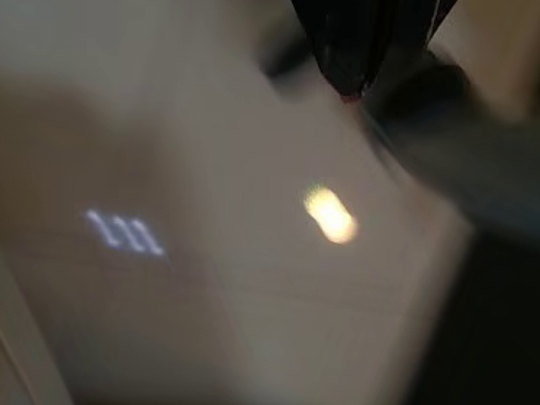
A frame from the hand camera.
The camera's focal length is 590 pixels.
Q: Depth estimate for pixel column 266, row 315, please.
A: I'd estimate 88.0 cm.
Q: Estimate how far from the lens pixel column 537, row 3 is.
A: It's 80.7 cm away.
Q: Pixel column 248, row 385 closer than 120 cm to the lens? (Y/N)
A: Y.
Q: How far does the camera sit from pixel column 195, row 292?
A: It's 86.3 cm away.
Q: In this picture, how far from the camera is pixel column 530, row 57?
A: Looks like 83.5 cm.
